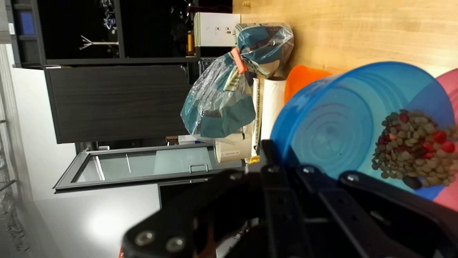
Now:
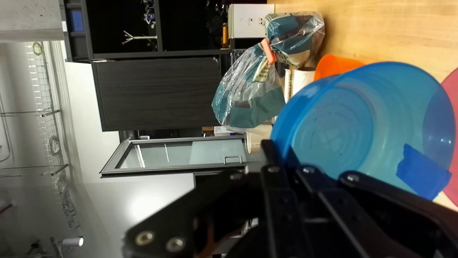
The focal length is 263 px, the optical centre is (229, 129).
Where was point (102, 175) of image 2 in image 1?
[56, 191]
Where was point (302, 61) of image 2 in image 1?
[272, 71]
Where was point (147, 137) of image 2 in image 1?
[107, 147]
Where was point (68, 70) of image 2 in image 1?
[15, 77]
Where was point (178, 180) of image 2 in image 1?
[141, 192]
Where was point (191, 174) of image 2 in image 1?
[156, 185]
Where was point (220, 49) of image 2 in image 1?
[185, 57]
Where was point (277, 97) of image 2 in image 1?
[247, 106]
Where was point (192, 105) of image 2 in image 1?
[157, 114]
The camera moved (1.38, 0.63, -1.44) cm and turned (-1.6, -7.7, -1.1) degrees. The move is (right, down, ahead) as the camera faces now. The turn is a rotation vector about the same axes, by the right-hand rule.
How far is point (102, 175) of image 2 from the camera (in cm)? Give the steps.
Match in image 1: (56, 191)
Lens distortion: small
Corrected for the turn = (56, 191) rotated by (1.6, 7.7, 1.1) degrees = (103, 176)
Shift in x = 103 - 102 = 1 px, too small to triangulate
Estimated depth ≈ 384.5 cm
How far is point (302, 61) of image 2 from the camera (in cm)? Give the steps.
Match in image 1: (272, 71)
Lens distortion: small
Corrected for the turn = (272, 71) rotated by (1.6, 7.7, 1.1) degrees = (311, 62)
Shift in x = 311 - 302 = 9 px, too small to triangulate
Estimated depth ≈ 53.7 cm
